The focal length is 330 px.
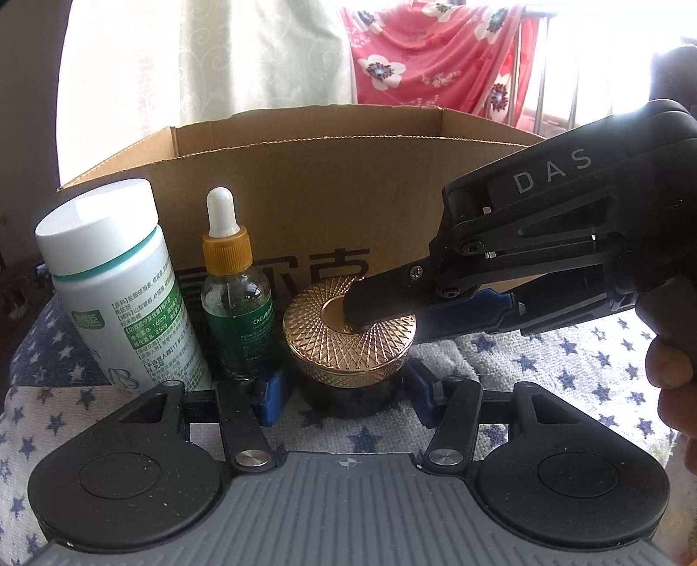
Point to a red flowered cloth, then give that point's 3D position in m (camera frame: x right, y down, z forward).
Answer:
[435,52], at (0.378, -1.027, 1.116)

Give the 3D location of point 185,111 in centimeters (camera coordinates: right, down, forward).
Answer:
(-45.7, -49.4, 73.2)

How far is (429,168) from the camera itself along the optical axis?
0.473ft

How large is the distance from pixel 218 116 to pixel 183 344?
2.995 feet

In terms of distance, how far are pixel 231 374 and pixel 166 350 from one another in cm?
4.1

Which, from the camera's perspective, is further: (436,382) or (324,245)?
(324,245)

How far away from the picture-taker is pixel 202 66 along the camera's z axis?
690 mm

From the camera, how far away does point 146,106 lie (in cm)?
44.8

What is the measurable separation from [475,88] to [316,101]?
0.622m

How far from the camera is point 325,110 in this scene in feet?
1.003

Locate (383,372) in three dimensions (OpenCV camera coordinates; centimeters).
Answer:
(1.3, 3.1, 11.7)

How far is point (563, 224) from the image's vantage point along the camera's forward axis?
0.236 ft

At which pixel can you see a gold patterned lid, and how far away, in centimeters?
(348,335), 12.3 centimeters

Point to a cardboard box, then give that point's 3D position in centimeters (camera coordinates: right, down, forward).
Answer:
[304,196], at (-1.9, -4.0, 13.9)

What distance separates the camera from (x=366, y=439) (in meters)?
0.136

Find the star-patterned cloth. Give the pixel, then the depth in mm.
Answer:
(544, 361), 167 mm

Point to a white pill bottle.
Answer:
(117, 283)

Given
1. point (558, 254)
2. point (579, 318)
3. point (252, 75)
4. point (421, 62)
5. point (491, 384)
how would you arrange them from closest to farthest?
point (558, 254), point (579, 318), point (491, 384), point (252, 75), point (421, 62)

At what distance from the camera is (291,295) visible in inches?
6.70

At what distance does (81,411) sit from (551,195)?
22.9 cm

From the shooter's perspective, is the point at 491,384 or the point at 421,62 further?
the point at 421,62

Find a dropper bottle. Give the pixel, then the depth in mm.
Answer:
(232, 296), 132 mm

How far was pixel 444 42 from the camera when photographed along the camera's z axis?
108.1cm
